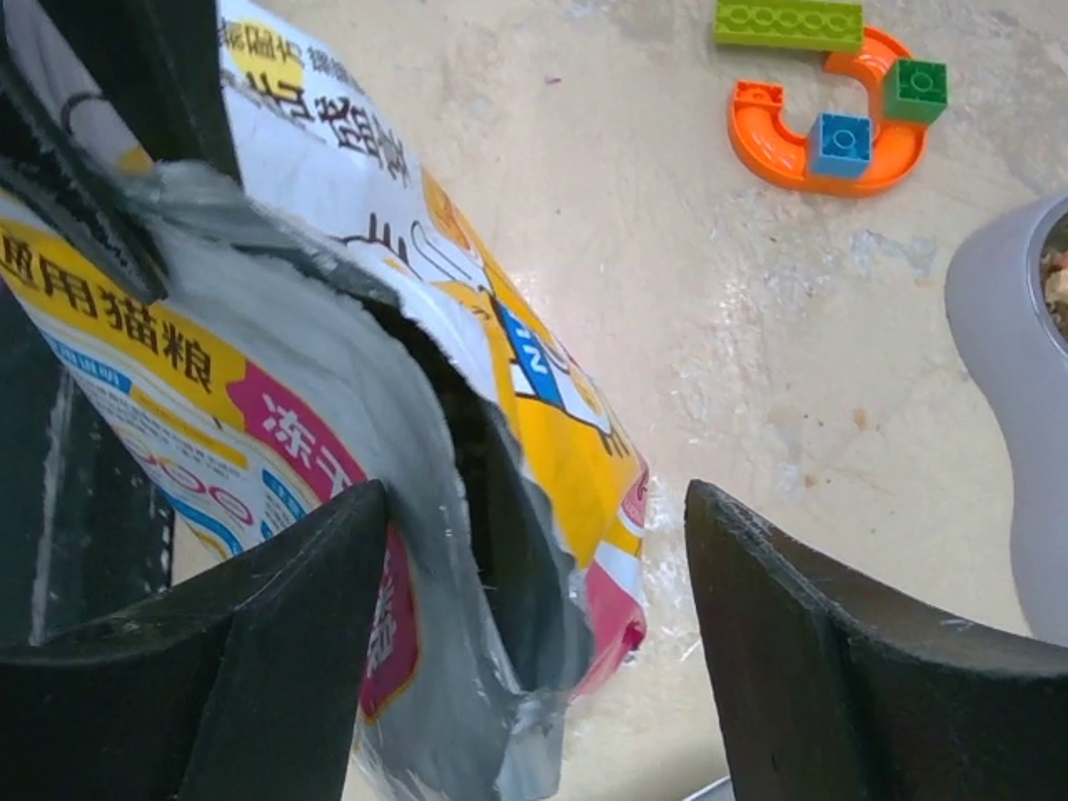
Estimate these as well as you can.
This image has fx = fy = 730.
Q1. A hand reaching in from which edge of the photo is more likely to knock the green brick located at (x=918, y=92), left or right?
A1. Right

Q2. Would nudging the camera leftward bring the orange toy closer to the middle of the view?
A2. No

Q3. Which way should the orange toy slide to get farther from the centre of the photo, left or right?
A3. Right

